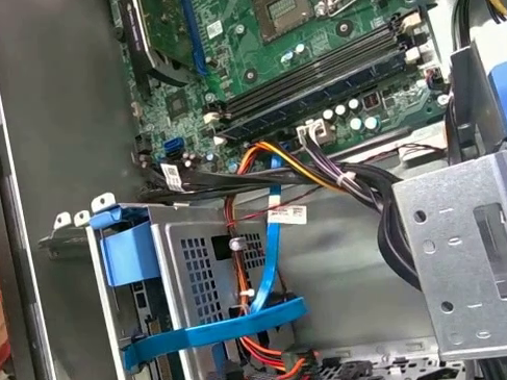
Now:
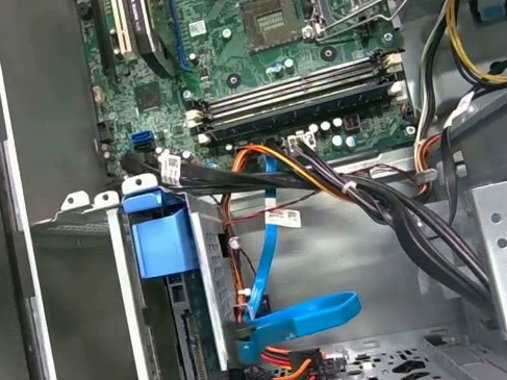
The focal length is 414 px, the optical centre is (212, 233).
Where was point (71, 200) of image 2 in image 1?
[60, 220]
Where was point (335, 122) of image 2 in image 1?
[351, 104]
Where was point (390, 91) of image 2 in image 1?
[407, 59]
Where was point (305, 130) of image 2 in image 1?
[316, 118]
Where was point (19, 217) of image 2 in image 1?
[23, 237]
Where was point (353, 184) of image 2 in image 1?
[350, 175]
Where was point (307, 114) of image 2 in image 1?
[319, 99]
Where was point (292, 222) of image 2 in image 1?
[297, 218]
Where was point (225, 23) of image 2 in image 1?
[239, 18]
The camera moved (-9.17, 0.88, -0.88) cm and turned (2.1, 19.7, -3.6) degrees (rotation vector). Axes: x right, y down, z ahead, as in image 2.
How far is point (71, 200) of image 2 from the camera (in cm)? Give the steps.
Same point in image 1: (60, 220)
Lens distortion: small
With the camera's turn undone = (60, 220) rotated by (-2.1, -19.7, 3.6) degrees = (-132, 217)
Shift in x = -132 - 71 = -203 px
Pixels from centre = -132 - 212 = -344 px
Depth = (focal length * move right - pixels from centre * move ahead) / shift = (414 * (-9.17) - (-344) * (-0.88)) / (-203) = (-3796.38 - 302.72) / (-203) = -4099.1 / (-203) = 20.2 cm
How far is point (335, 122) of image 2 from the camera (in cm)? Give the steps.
Same point in image 1: (351, 104)
Lens distortion: small
With the camera's turn undone = (351, 104) rotated by (-2.1, -19.7, 3.6) degrees = (210, 131)
Shift in x = 210 - 335 = -125 px
Pixels from centre = 210 - 212 = -2 px
Depth = (focal length * move right - pixels from centre * move ahead) / shift = (414 * (-9.17) - (-2) * (-0.88)) / (-125) = (-3796.38 - 1.76) / (-125) = -3798.14 / (-125) = 30.4 cm
